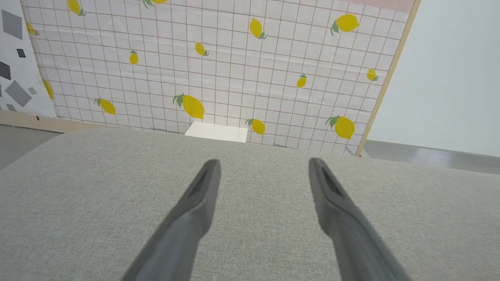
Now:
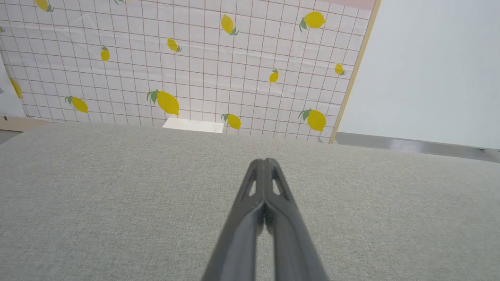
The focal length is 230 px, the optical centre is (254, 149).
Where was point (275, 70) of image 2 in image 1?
[303, 75]
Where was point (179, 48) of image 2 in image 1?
[207, 53]
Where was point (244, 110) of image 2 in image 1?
[269, 115]
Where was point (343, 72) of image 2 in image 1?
[375, 78]
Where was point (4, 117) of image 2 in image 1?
[37, 117]
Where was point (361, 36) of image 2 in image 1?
[397, 40]
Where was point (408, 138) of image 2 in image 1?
[442, 148]
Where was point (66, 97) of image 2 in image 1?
[95, 100]
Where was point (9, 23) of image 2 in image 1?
[43, 26]
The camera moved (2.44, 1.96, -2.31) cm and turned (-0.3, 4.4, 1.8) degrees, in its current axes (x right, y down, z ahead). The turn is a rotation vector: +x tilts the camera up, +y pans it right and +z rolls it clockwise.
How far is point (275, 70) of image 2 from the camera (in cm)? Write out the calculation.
Same point in image 1: (303, 75)
Lens distortion: small
Corrected for the turn = (303, 75) rotated by (0.3, -4.4, -1.8) degrees = (283, 73)
Disparity in x = 283 - 275 = 8 px, too small to triangulate
Depth by eye ≈ 82.6 cm
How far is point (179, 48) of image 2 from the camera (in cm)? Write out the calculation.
Same point in image 1: (207, 53)
Lens distortion: small
Corrected for the turn = (207, 53) rotated by (0.3, -4.4, -1.8) degrees = (185, 52)
Disparity in x = 185 - 179 = 6 px, too small to triangulate
Depth by eye ≈ 77.7 cm
